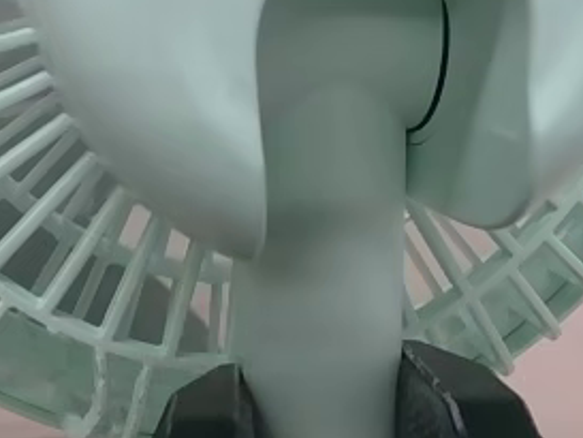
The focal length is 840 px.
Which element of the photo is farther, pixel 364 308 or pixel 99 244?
pixel 99 244

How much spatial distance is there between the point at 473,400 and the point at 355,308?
1.7 cm

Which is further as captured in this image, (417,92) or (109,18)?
(417,92)

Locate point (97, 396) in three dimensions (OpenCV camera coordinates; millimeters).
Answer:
(-25, 23, 107)

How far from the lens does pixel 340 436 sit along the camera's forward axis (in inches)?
3.60

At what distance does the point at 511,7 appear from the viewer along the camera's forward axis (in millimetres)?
69

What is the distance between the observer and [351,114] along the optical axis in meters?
0.08

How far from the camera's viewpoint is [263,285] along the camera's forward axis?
0.285 feet

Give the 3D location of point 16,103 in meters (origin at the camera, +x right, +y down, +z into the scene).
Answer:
(-0.033, -0.014, 0.100)

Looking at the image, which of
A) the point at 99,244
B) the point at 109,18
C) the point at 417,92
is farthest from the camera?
the point at 99,244

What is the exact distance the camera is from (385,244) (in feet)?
0.28

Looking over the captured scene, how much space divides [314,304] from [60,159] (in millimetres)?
41

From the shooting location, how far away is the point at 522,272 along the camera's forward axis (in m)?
0.12

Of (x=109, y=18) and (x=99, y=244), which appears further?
(x=99, y=244)

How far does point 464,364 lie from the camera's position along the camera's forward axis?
86 millimetres

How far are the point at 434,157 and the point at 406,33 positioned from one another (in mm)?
12

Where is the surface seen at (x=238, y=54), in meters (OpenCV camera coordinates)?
(-0.004, -0.012, 0.062)

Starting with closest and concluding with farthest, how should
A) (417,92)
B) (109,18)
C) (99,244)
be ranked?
(109,18) < (417,92) < (99,244)

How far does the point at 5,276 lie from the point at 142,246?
18 millimetres

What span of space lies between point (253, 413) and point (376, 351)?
0.61 inches

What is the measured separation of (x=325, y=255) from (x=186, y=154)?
0.086ft

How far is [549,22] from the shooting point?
6.8 centimetres

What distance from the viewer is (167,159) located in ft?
0.20
